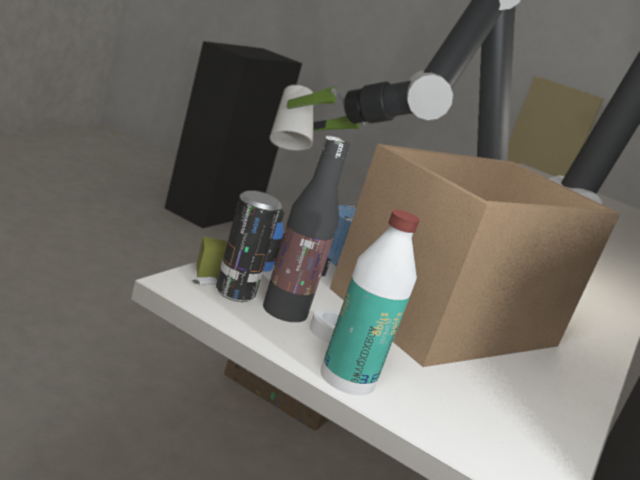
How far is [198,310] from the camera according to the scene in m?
0.845

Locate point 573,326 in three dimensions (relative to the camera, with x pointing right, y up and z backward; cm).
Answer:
(41.7, -14.2, -116.8)

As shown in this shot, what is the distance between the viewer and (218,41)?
4062 millimetres

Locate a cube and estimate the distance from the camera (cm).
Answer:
(210, 257), 91.9 cm

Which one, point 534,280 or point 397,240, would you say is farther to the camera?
point 534,280

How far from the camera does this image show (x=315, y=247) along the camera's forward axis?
852 millimetres

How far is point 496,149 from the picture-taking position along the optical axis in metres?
1.298

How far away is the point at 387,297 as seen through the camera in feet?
2.400

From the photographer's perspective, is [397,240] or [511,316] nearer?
[397,240]

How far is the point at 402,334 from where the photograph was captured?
0.906 meters

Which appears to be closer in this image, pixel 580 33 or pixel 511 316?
pixel 511 316

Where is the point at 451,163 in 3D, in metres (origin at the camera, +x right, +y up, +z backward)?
(0.191, 0.111, -1.031)

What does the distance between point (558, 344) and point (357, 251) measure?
0.351m

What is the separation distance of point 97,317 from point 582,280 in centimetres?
174.9

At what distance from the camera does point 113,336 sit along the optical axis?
89.61 inches

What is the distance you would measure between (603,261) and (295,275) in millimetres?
1009

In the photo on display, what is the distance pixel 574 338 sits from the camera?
44.09 inches

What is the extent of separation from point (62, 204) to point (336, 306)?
8.067ft
